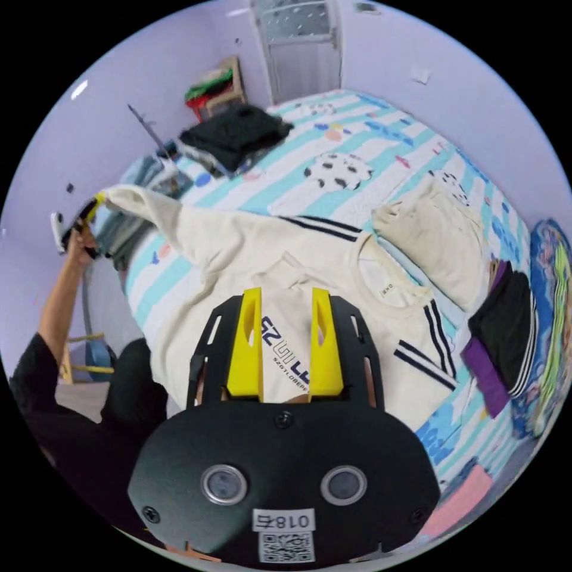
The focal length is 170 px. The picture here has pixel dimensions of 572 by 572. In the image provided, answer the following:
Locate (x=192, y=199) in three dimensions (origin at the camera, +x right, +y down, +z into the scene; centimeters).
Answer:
(-30.0, -29.1, 43.3)

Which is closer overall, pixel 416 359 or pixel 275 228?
pixel 416 359

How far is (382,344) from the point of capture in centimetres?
28.5

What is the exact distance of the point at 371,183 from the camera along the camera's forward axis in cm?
37.1

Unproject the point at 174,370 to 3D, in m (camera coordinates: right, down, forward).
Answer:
(-0.276, 0.191, 0.332)

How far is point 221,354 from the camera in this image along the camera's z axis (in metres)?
0.072

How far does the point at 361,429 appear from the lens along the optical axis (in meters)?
0.041

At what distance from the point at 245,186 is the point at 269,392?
51.9cm

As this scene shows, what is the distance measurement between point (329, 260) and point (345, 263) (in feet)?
0.118

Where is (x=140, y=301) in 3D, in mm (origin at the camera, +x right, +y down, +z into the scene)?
(-434, 27, 385)

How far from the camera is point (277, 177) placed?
41.3 cm

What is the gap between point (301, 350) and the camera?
311mm

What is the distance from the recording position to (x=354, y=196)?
1.213 ft

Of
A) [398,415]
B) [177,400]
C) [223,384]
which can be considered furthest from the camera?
[177,400]

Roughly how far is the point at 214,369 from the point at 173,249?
18.24 inches

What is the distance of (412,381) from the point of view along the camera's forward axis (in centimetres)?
24.9

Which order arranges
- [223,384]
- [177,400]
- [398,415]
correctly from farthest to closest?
[177,400], [398,415], [223,384]

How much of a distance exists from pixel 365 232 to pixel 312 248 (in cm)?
12.8

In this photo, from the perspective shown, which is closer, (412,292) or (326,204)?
(412,292)

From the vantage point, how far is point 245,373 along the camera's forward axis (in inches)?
2.55

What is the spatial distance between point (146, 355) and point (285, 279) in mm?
452

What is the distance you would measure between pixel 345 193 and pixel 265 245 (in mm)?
249
